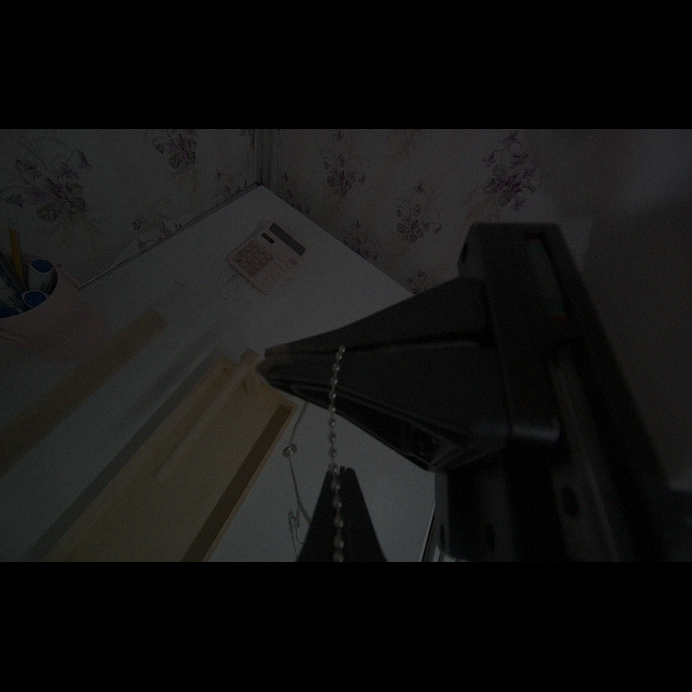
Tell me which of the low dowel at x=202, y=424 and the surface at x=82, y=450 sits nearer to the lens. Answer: The low dowel at x=202, y=424.
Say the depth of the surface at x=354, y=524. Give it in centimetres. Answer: ~6.7 cm.
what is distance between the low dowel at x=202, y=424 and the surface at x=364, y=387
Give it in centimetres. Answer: ~24.4 cm.
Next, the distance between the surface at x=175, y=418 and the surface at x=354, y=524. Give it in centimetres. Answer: ~37.9 cm.
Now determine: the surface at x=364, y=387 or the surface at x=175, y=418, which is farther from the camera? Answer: The surface at x=175, y=418.
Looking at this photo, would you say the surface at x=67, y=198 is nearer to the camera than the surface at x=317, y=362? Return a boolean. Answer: False
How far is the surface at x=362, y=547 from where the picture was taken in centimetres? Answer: ~6.0 cm.
